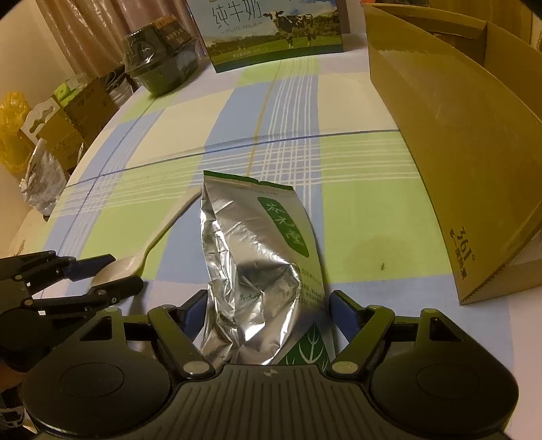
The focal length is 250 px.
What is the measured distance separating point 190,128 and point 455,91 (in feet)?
1.15

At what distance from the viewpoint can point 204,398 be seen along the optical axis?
4.6cm

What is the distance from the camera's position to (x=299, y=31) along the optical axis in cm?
37.2

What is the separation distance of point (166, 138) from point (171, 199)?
14.8cm

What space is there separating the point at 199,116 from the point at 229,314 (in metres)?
0.35

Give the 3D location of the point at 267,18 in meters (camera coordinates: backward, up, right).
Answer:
(-0.351, 0.411, -0.005)

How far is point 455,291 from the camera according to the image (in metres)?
0.14

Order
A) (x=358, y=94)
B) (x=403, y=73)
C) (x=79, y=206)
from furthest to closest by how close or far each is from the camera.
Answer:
(x=79, y=206) → (x=358, y=94) → (x=403, y=73)

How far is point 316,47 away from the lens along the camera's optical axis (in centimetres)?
39.8

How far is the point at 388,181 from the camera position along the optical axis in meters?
0.21

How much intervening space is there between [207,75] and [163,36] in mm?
143

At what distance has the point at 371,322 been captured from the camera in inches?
3.14

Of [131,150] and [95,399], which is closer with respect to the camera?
[95,399]

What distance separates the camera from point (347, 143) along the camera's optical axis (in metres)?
0.25

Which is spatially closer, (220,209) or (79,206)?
(220,209)

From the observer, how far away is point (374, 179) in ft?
0.71

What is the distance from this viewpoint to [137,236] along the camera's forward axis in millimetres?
255

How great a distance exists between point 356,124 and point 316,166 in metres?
0.09

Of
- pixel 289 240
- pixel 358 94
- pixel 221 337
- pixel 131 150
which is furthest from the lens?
pixel 131 150

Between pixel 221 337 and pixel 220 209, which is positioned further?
pixel 220 209

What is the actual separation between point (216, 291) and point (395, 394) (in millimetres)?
101

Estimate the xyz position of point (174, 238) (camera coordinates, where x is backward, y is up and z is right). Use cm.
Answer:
(-23.8, -0.3, -9.4)

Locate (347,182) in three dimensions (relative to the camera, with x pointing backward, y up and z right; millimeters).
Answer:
(-223, 48, 71)
